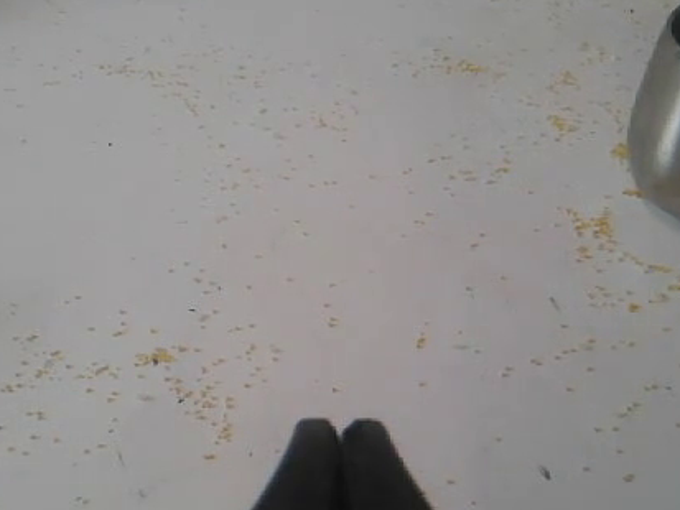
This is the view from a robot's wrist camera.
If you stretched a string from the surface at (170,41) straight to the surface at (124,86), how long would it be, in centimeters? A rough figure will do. approx 5 centimeters
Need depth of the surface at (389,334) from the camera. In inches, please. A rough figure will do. About 12 inches from the camera.
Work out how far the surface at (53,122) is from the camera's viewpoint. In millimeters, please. 433 millimeters, roughly.
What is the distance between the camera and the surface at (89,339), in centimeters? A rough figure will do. Approximately 31 centimeters.
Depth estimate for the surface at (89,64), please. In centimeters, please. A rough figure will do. Its depth is about 48 centimeters.
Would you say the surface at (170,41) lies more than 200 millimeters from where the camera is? Yep
